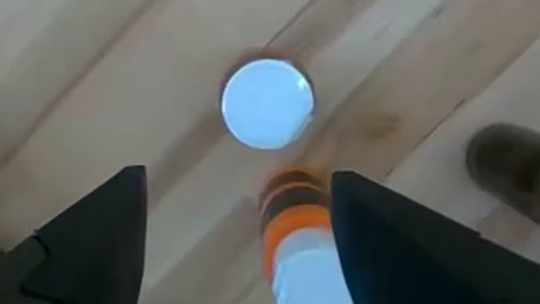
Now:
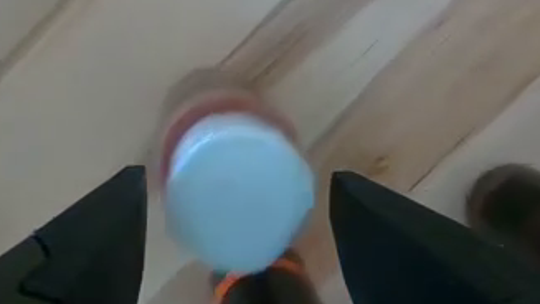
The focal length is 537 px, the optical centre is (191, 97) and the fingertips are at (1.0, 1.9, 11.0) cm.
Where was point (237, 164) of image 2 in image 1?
[264, 88]
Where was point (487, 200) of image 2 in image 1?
[483, 151]
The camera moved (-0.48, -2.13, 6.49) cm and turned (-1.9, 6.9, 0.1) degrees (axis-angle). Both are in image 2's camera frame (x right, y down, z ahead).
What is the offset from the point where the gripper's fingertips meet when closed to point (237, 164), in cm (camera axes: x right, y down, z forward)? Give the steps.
Same point in image 1: (264, 88)
Lens distortion: small
Corrected for the turn = (264, 88) rotated by (1.9, -6.9, -0.1) degrees = (199, 70)
Shift in y = 70 − 164 = -94 px
Pixels from centre = 70 − 97 = -27 px
Depth = (focal length × move down − pixels from centre × move ahead) / shift = (537 × (-2.13) − (-27) × 6.49) / (-94) = (-1143.81 − (-175.23)) / (-94) = -968.58 / (-94) = 10.3 cm
Right of the camera = (x − centre x) × depth / focal length = (237 − 191) × 10.3 / 537 = 0.9 cm
Down from the camera = (y − centre y) × depth / focal length = (164 − 97) × 10.3 / 537 = 1.3 cm
Offset = (right, down, depth) − fingertips = (0.9, 1.3, 10.3) − (1.0, 1.9, 11.0) = (-0.1, -0.6, -0.7) cm
Between the fingers? yes
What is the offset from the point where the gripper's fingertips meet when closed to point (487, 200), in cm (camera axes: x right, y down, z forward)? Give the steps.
Same point in image 1: (483, 151)
Lens distortion: small
Corrected for the turn = (483, 151) rotated by (1.9, -6.9, -0.1) degrees = (403, 130)
Shift in x = 403 − 487 = -84 px
Pixels from centre = 403 − 191 = 212 px
Depth = (focal length × move right − pixels from centre × move ahead) / shift = (537 × (-0.48) − 212 × 6.49) / (-84) = (-257.76 − 1375.88) / (-84) = -1633.64 / (-84) = 19.4 cm
Right of the camera ≈ 10.8 cm
Down from the camera ≈ 3.8 cm
Offset = (right, down, depth) − fingertips = (10.8, 3.8, 19.4) − (1.0, 1.9, 11.0) = (9.8, 1.9, 8.4) cm
Between the fingers? no
